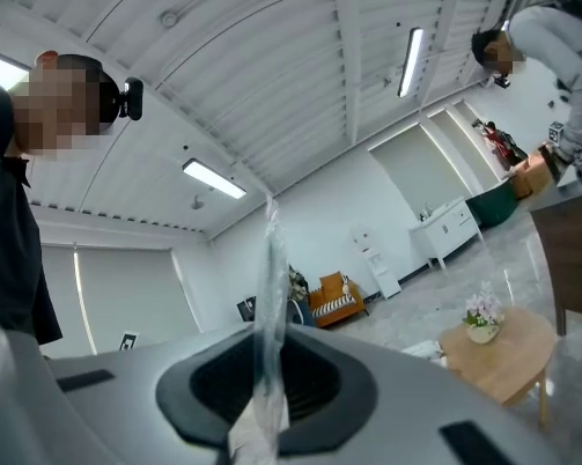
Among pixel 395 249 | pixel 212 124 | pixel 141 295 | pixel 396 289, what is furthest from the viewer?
pixel 395 249

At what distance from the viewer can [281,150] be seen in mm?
2761

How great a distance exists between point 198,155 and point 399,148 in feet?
12.702

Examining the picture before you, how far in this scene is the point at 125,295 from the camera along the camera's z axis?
1.787 meters

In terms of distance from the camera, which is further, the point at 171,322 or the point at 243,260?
the point at 243,260

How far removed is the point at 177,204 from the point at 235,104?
1827 millimetres

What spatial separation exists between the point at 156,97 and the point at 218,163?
128.8 cm

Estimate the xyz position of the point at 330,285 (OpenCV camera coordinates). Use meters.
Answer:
(0.736, 0.966, 3.129)

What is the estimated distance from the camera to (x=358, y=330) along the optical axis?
2.160 metres

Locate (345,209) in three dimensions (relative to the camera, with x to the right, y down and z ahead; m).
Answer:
(1.053, -0.438, 3.331)

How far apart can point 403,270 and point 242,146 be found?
3.362m

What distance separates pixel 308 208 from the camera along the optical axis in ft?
11.554

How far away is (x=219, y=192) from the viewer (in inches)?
114.17

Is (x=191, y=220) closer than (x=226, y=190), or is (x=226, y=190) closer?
(x=226, y=190)

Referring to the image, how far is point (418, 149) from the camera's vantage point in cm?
321.8

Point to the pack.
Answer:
(269, 292)

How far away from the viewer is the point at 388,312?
7.077 ft

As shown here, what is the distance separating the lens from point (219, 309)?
320.2 centimetres
